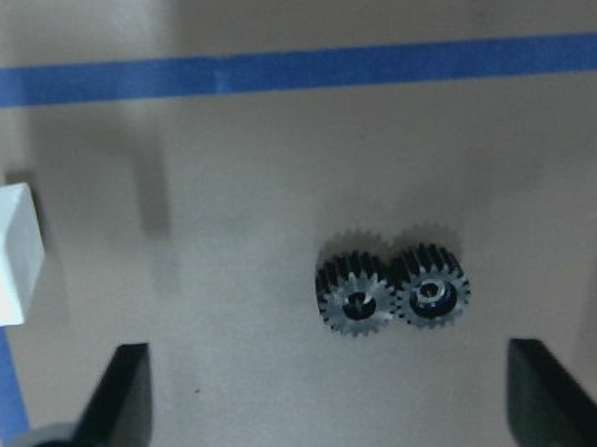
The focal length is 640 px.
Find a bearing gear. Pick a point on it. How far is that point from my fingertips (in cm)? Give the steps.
Where the fingertips would meet: at (325, 361), depth ≈ 16.0 cm
Bearing gear: at (431, 288), depth ≈ 17.9 cm
Forward = object depth - fingertip depth = 17.9 - 16.0 = 1.9 cm
Right of the fingertips ≈ 3.1 cm
Down from the fingertips ≈ -1.4 cm
Total distance = sqrt(forward^2 + right^2 + down^2) = sqrt(1.9^2 + 3.1^2 + (-1.4)^2) = 3.9 cm
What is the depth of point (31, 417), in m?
0.195
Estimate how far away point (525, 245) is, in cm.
18.3
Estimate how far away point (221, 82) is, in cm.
15.9
